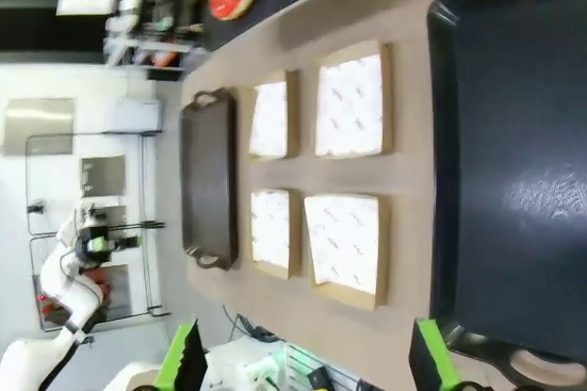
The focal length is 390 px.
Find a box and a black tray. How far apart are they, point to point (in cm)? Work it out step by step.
Box: at (347, 225), depth ≈ 50.7 cm
Black tray: at (535, 78), depth ≈ 30.4 cm
Difference in the image plane ≈ 21.6 cm
Depth difference = 50.7 − 30.4 = 20.3 cm
Distance = √(difference in the image plane² + depth difference²) = √(21.6² + 20.3²) = 29.6 cm
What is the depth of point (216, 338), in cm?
313.5
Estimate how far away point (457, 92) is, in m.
0.377
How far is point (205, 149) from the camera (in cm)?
90.0
